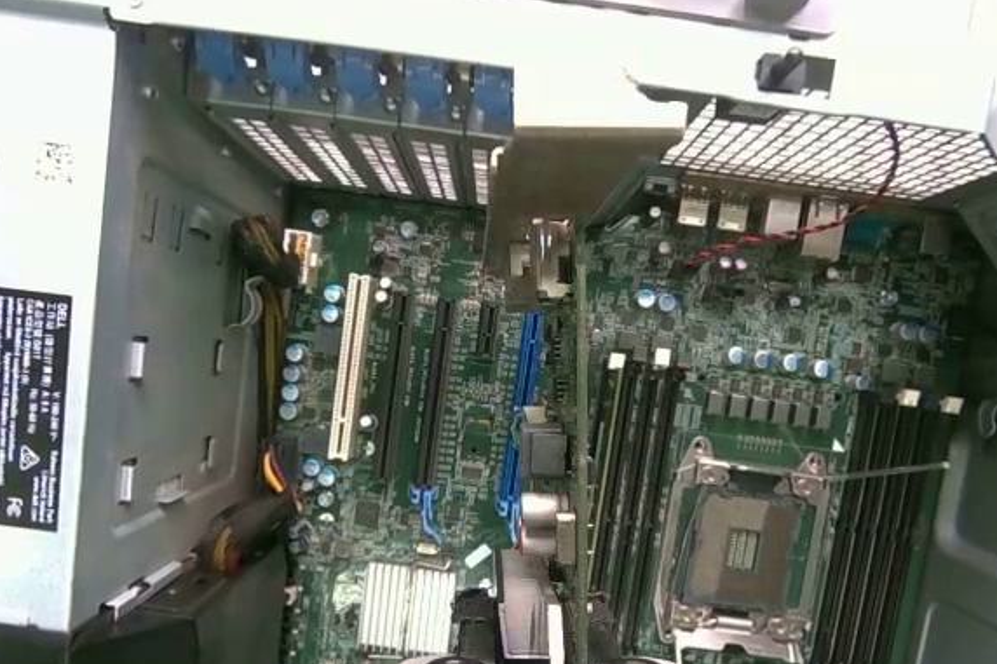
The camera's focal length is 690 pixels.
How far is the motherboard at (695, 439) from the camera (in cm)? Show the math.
Physical size ≈ 31.4 cm
Edge pixels: (282, 428), (944, 447)
Size in pixels = √((944 - 282)² + (447 - 428)²) = 662 px
Distance = focal length × physical size / size in pixels = 690 × 31.4 / 662 = 32.7 cm
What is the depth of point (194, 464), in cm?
25.9
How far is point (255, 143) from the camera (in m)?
0.251
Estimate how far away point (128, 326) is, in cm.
19.9
